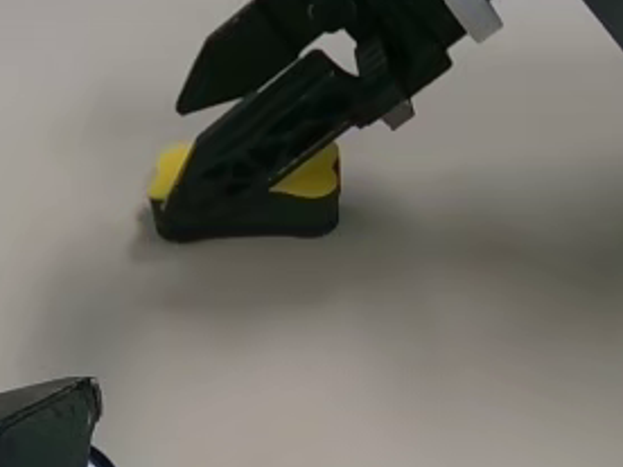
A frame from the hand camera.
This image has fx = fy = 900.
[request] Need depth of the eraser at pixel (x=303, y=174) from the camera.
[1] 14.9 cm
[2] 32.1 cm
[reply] [2]
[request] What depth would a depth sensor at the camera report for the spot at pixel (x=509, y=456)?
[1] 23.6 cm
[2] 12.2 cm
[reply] [1]
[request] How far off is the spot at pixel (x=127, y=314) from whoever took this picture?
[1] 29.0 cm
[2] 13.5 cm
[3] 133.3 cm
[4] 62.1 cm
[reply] [1]
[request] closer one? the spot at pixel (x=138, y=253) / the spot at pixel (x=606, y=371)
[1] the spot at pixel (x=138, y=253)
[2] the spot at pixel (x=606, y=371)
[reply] [2]
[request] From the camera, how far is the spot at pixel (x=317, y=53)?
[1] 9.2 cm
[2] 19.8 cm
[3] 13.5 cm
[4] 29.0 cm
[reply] [4]
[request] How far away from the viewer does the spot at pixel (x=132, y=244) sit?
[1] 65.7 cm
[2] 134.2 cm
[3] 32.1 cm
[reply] [3]
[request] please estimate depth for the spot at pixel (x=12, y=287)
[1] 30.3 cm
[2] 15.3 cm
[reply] [1]
